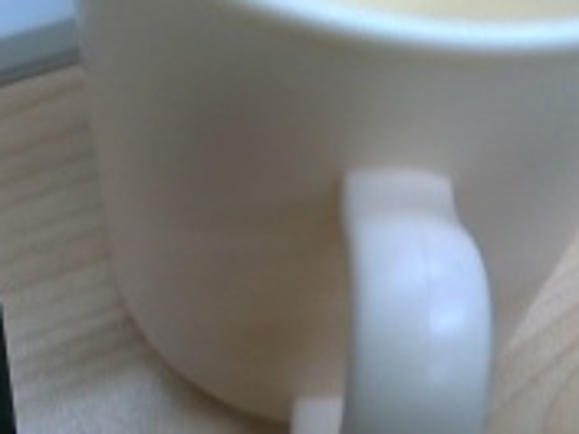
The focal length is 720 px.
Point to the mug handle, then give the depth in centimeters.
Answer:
(399,360), 6.0 centimeters

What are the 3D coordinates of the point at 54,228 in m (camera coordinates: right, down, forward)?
(-0.052, 0.003, 0.155)

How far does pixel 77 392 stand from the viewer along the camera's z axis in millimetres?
133

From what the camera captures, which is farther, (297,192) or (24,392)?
(24,392)

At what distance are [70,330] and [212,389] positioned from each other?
35 millimetres

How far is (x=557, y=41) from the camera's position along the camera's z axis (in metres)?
0.064

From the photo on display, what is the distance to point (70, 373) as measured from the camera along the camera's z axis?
136 millimetres

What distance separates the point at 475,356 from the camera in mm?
60

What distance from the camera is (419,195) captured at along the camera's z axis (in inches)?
2.76

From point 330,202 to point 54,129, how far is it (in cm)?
11.4

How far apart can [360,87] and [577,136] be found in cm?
2.5

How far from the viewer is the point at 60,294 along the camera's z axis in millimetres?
146

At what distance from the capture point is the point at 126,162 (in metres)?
0.096

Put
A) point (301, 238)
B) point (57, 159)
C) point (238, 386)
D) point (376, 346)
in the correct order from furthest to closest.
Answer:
point (57, 159), point (238, 386), point (301, 238), point (376, 346)

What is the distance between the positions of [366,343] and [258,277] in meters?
0.035

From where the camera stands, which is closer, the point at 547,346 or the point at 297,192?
the point at 297,192

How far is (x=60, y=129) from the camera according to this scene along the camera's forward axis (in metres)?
0.173

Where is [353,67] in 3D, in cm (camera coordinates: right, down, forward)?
(0.6, -1.3, 6.5)
